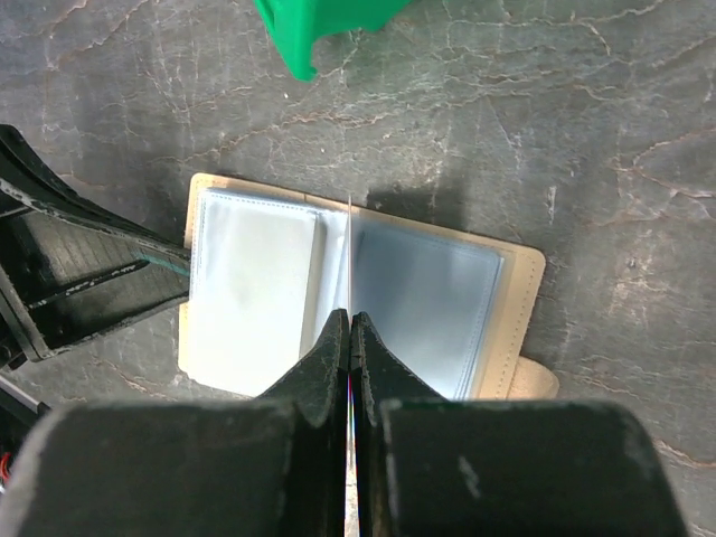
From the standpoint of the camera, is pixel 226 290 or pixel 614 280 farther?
pixel 226 290

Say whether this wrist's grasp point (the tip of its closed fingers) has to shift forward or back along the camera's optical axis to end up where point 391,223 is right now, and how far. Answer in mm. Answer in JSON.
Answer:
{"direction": "forward", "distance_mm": 30}

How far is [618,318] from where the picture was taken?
0.494 feet

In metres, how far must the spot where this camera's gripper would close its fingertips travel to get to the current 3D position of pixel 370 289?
0.041

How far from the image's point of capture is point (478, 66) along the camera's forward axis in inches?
6.05

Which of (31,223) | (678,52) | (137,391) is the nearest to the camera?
(678,52)

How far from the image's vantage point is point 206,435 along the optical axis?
1.29 inches

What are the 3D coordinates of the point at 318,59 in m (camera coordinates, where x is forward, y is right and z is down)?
(0.179, -0.016, -0.086)

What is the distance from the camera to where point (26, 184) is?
0.182 m

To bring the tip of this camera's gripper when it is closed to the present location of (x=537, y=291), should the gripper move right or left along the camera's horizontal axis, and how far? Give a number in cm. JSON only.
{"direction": "right", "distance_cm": 6.9}

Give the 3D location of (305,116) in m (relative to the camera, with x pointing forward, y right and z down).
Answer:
(0.187, -0.021, -0.065)

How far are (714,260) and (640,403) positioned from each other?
0.178 ft

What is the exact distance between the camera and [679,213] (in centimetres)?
13.7

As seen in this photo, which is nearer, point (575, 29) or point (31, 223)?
point (575, 29)

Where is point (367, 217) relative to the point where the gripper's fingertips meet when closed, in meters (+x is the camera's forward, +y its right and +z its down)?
(0.034, 0.007, -0.039)

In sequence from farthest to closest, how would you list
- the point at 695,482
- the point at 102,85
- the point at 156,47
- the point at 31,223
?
the point at 102,85 > the point at 156,47 > the point at 31,223 > the point at 695,482

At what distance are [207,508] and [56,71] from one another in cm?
30.3

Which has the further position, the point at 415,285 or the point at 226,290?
the point at 226,290

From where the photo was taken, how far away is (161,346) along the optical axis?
258 mm

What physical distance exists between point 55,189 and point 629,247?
236mm

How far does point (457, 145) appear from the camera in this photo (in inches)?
6.39

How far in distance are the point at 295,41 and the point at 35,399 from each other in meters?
0.354

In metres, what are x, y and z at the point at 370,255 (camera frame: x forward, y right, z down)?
(0.185, 0.006, -0.006)

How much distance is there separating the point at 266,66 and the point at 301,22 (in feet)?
0.247

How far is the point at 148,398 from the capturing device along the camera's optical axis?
0.274m

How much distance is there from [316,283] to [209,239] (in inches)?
2.09

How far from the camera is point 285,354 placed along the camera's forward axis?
0.203m
